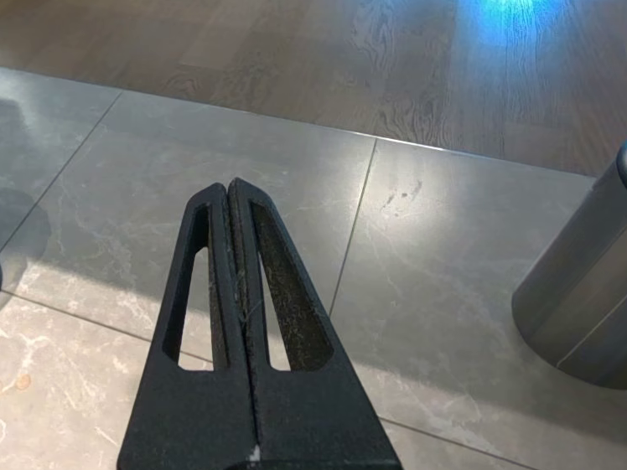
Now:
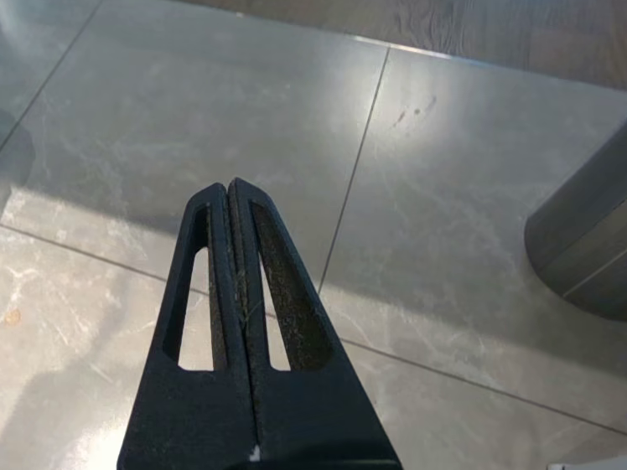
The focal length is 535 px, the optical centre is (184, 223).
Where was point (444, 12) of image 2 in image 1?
[425, 109]
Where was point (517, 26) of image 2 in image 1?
[491, 121]
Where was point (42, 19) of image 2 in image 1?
[62, 114]
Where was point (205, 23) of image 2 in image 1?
[209, 118]
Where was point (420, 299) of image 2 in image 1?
[415, 366]
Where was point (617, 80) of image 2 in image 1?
[586, 167]
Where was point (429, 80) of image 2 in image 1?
[414, 168]
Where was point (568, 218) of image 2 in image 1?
[548, 286]
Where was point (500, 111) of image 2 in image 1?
[480, 194]
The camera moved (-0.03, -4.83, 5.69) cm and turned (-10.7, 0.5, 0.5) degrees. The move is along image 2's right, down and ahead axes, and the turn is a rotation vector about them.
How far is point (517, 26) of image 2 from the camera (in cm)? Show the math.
Match in image 1: (491, 121)
Lens distortion: too large to triangulate
Depth: about 100.6 cm
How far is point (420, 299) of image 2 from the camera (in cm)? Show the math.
Match in image 1: (415, 366)
Lens distortion: small
Without the rotation = (415, 366) rotated by (10.7, -0.5, -0.5) degrees = (403, 261)
Parallax in y = 261 - 299 = -38 px
Pixels from centre = 261 - 223 = 38 px
Depth = (focal length * move down - pixels from centre * move ahead) / parallax = (535 * (-4.83) - 38 * 5.69) / (-38) = (-2584.05 - 216.22) / (-38) = -2800.27 / (-38) = 73.7 cm
